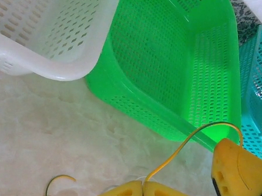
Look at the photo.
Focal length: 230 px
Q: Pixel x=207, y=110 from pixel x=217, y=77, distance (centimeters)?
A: Around 7.0 centimeters, point to point.
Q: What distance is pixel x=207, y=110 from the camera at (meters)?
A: 0.392 meters or so.
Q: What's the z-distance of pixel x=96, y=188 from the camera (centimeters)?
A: Looks like 27.2 centimeters.
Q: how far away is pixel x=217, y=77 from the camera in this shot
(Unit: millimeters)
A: It's roughly 418 millimeters from the lens.
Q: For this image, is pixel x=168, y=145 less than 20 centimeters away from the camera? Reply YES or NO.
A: NO
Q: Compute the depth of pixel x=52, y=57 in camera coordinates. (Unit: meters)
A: Roughly 0.228 meters from the viewpoint.
